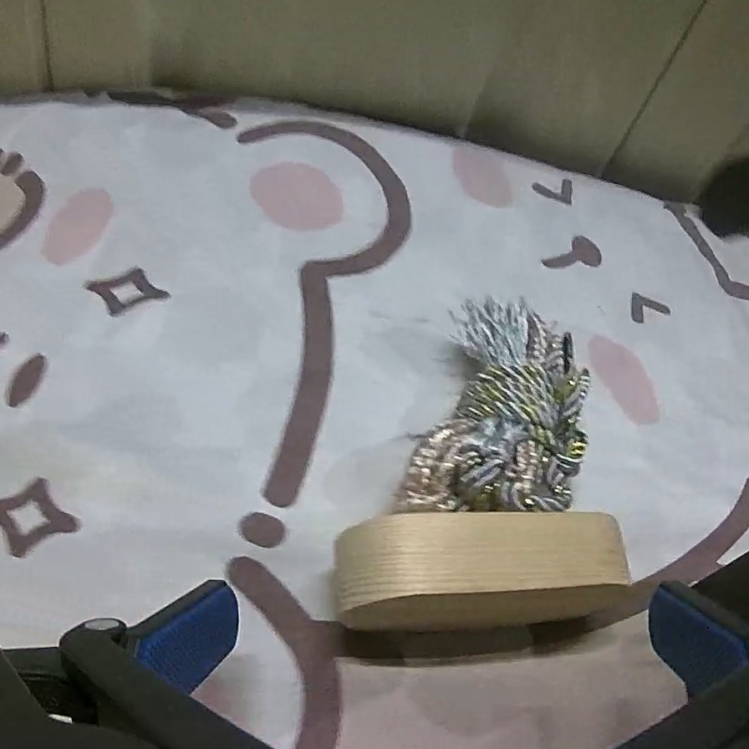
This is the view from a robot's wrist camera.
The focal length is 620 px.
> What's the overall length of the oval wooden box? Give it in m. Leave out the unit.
0.086
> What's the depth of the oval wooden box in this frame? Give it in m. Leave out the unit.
0.160
